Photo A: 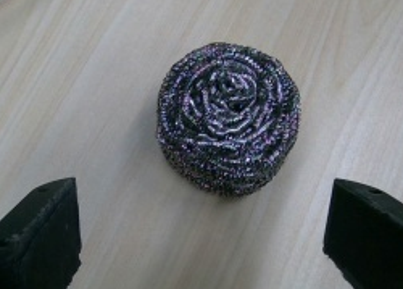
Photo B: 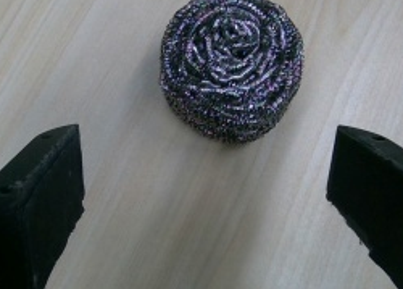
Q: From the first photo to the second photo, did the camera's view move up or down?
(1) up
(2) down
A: (2) down
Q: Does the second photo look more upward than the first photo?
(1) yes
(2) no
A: (2) no
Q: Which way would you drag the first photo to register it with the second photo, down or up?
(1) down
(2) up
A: (2) up
